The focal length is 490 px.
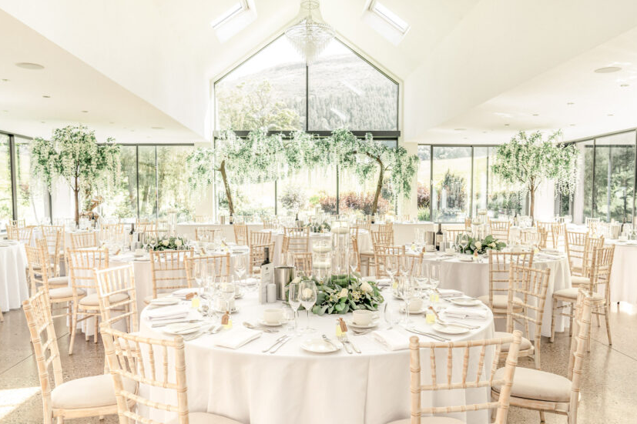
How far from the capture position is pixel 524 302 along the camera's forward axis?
4.28m

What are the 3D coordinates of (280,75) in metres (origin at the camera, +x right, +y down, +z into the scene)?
(-1.06, -3.83, 13.81)

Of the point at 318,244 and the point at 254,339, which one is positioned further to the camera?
the point at 318,244

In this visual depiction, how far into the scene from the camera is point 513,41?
698cm

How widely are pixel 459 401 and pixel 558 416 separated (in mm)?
1689

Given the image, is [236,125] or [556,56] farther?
[236,125]

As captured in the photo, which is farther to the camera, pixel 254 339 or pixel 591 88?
pixel 591 88

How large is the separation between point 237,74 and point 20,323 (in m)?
9.41

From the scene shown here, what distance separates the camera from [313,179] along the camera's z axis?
13.7m

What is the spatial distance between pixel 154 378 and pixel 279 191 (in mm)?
11830

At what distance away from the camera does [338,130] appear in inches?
507

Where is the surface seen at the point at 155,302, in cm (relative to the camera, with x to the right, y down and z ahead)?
(-115, 64, 344)

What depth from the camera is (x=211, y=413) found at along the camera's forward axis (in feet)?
7.70

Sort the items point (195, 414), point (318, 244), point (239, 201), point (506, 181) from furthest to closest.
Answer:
point (239, 201) > point (506, 181) > point (318, 244) > point (195, 414)

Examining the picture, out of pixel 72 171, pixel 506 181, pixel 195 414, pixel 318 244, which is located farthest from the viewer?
pixel 506 181

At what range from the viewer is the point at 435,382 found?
202cm

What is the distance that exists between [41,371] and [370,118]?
12281 mm

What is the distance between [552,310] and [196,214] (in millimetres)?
10075

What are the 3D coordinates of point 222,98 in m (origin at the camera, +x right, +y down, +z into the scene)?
(-2.70, -3.16, 13.77)

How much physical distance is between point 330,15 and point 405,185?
4837 mm

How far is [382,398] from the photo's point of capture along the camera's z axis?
2.26 metres

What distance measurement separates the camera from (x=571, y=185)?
42.1 ft

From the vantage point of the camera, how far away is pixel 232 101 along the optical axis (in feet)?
45.1
